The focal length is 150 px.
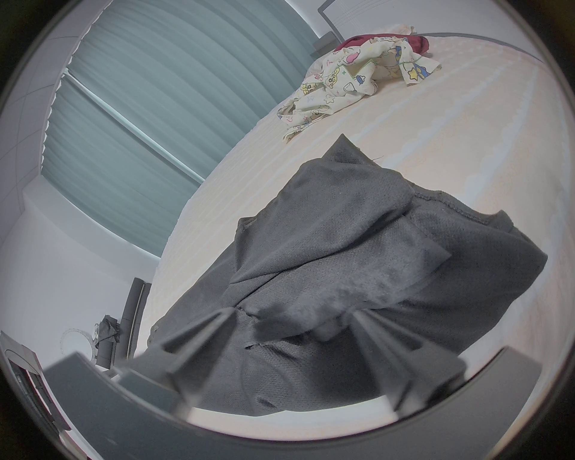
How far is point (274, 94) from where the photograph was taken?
1.121 meters

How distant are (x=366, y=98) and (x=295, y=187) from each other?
251 millimetres

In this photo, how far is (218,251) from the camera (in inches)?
11.07

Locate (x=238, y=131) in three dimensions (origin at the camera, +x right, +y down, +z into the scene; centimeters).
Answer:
(-45.1, -93.0, 126.8)

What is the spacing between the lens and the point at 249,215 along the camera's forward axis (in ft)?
0.864

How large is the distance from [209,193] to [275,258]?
0.696 m

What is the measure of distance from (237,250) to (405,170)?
0.201m

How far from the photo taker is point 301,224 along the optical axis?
5.34 inches

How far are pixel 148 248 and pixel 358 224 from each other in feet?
9.162

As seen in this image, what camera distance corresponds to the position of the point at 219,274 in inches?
7.89

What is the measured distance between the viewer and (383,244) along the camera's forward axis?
0.085 m

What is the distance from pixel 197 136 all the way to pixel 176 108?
0.337 meters

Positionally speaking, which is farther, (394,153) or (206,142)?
(206,142)

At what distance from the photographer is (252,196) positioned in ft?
0.979

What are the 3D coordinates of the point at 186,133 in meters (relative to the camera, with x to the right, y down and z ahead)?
(-0.938, -0.903, 1.149)

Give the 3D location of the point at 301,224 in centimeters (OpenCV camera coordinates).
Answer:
(1.3, -0.5, 13.6)

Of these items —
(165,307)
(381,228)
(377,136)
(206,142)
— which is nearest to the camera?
(381,228)

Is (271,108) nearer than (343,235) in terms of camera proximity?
No

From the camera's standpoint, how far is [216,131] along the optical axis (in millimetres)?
1217

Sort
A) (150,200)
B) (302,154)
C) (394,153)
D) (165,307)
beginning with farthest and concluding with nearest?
1. (150,200)
2. (165,307)
3. (302,154)
4. (394,153)

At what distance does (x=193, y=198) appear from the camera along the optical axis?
45.72 inches

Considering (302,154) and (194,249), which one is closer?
(302,154)

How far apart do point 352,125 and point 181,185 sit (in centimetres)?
180.8
